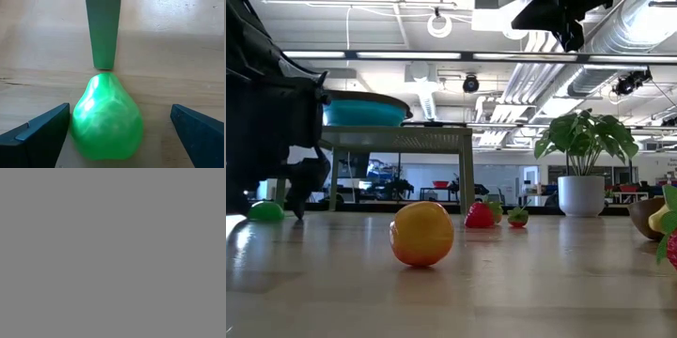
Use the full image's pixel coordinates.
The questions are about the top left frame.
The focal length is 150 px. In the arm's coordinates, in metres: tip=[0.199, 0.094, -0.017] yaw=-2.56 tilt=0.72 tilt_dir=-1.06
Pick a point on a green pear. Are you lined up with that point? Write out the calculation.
Green pear: pixel (105, 117)
Where the gripper would land, going straight down: (120, 111)
Gap right in the picture: about -0.012 m
Gap up in the picture: about -0.009 m
Picture right, in the arm's axes = (cos(yaw), sin(yaw)) = (cos(-2.56), sin(-2.56)) = (-0.836, -0.549)
Picture up, in the arm's axes = (-sin(yaw), cos(yaw)) = (0.549, -0.836)
Move = gap right * picture right + gap up * picture up = -0.012 * (-0.836, -0.549) + (-0.009) * (0.549, -0.836) = (0.005, 0.014) m
New position = tip + move = (0.199, 0.094) + (0.005, 0.014) = (0.204, 0.108) m
Distance to move = sqrt(0.005^2 + 0.014^2) = 0.015 m
Lined up (within 0.02 m)? 0.015 < 0.02, so yes
